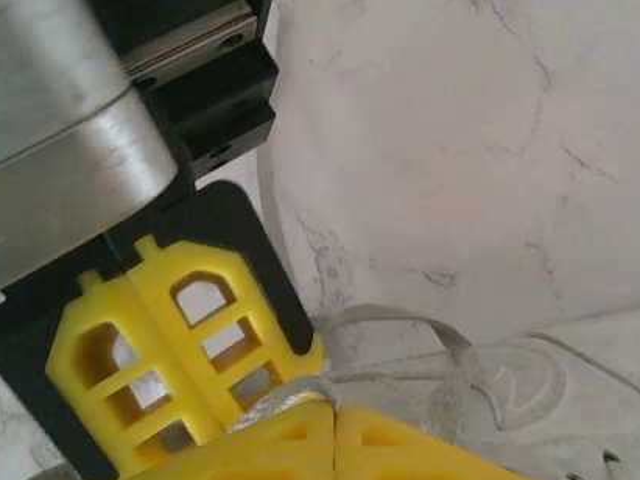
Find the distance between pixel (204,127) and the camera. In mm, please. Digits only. 146
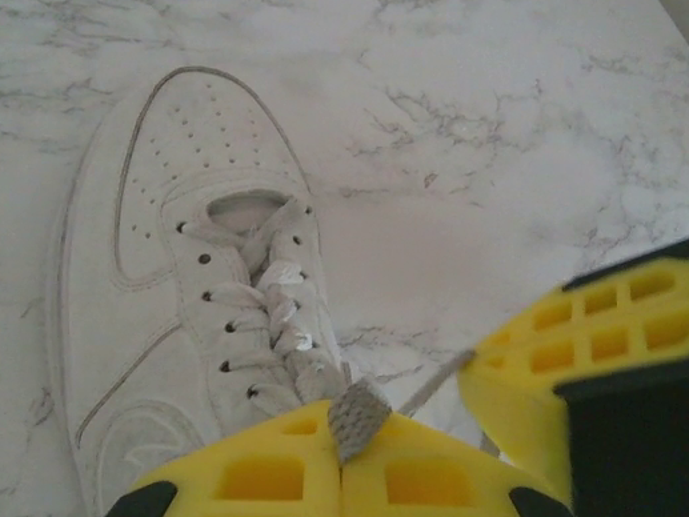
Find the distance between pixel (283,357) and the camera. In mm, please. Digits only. 144
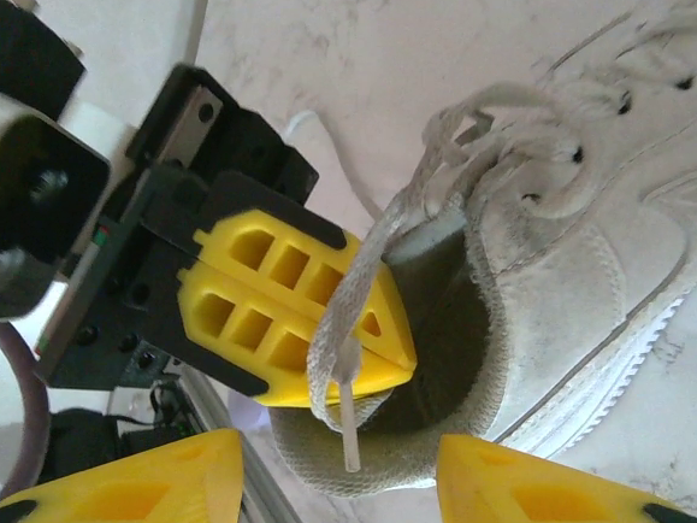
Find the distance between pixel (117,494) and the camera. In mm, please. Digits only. 70
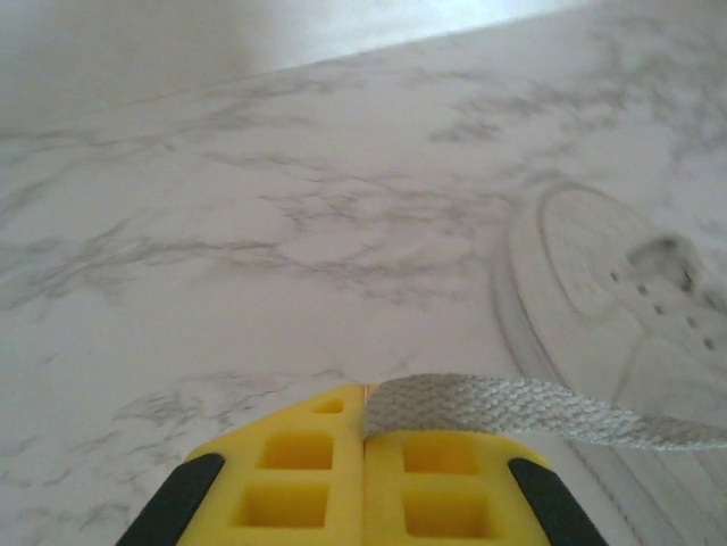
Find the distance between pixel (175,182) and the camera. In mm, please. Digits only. 371
